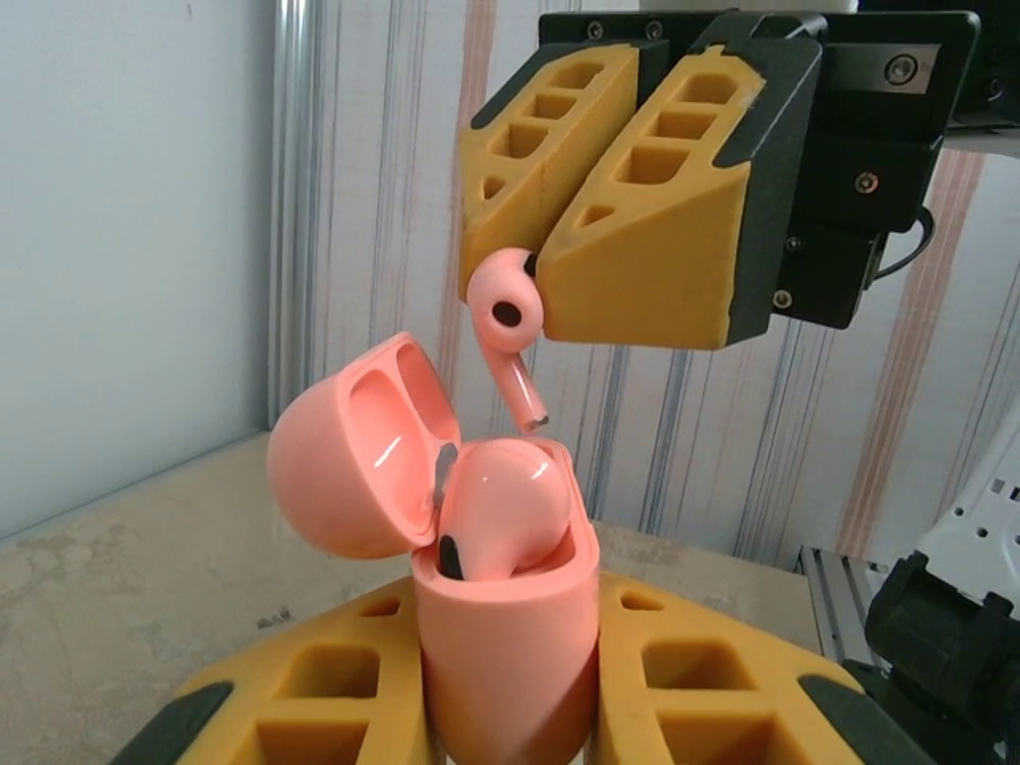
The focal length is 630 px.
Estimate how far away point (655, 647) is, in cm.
7.0
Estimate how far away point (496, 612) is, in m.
0.061
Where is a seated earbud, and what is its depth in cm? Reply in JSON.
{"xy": [501, 499], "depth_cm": 6.9}
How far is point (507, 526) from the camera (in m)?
0.068
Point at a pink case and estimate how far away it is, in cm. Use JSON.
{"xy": [507, 636], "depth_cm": 6.2}
